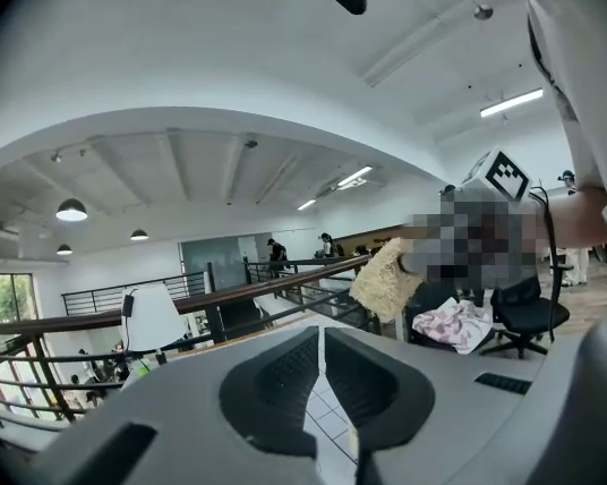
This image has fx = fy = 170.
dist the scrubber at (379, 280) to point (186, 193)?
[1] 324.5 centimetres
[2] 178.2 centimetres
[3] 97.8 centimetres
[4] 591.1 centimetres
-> 4
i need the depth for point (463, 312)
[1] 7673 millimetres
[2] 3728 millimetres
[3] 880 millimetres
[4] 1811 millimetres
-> 3
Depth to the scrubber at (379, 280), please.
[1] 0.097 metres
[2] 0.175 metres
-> 2
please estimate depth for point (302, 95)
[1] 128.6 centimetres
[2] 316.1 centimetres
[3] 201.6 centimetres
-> 1
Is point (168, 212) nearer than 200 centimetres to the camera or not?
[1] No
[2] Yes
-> 1
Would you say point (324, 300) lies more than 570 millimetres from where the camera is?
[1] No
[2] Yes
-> 2
